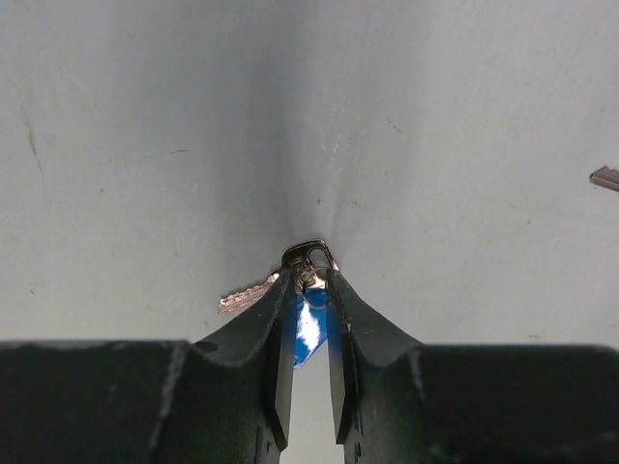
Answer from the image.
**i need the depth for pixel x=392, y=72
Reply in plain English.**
Seen from the camera, pixel x=392, y=72 lies at a depth of 127 millimetres.

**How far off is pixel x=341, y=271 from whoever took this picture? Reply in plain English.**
From where the picture was taken, pixel x=341, y=271 is about 159 millimetres away.

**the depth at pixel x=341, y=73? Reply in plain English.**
In this image, the depth of pixel x=341, y=73 is roughly 125 millimetres.

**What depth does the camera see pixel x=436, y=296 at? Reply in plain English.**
Along the camera's viewing axis, pixel x=436, y=296 is 174 millimetres out.

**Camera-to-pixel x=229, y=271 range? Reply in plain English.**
The distance from the camera to pixel x=229, y=271 is 151 millimetres.

